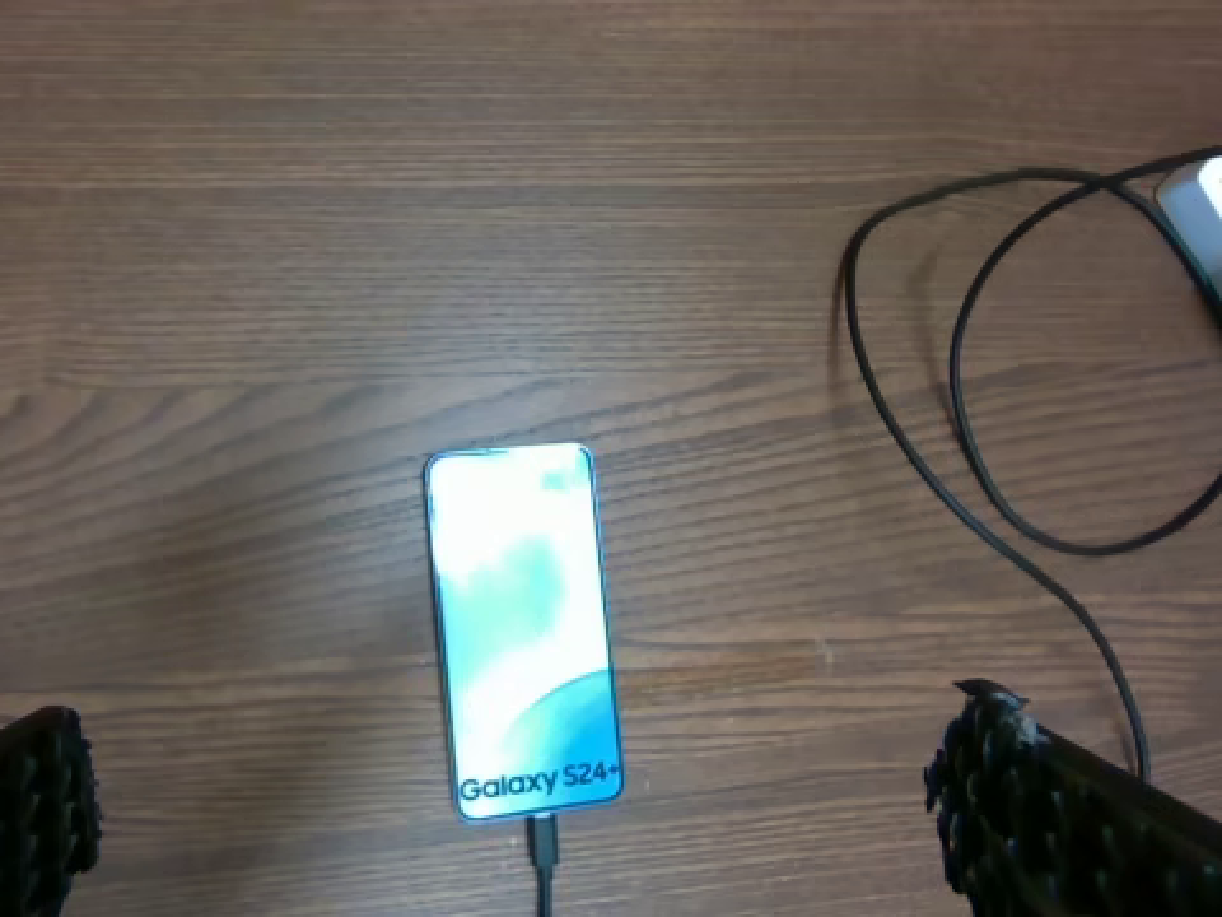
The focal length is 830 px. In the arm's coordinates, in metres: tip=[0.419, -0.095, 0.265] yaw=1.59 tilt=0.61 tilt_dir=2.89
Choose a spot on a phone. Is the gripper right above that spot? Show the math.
Phone: at (515, 523)
Going straight down, the gripper lands at: (370, 613)
Error right in the picture: about 0.062 m
Error up in the picture: about 0.040 m
Picture right, in the arm's axes = (cos(yaw), sin(yaw)) = (cos(1.59), sin(1.59)) = (-0.019, 1.000)
Picture up, in the arm's axes = (-sin(yaw), cos(yaw)) = (-1.000, -0.019)
Move = error right * picture right + error up * picture up = 0.062 * (-0.019, 1.000) + 0.040 * (-1.000, -0.019) = (-0.041, 0.061) m
Goal = tip + move = (0.419, -0.095) + (-0.041, 0.061) = (0.378, -0.034) m
Length of the move = sqrt((-0.041)^2 + 0.061^2) = 0.073 m
Lined up (within 0.02 m)? 0.073 >= 0.02, so no
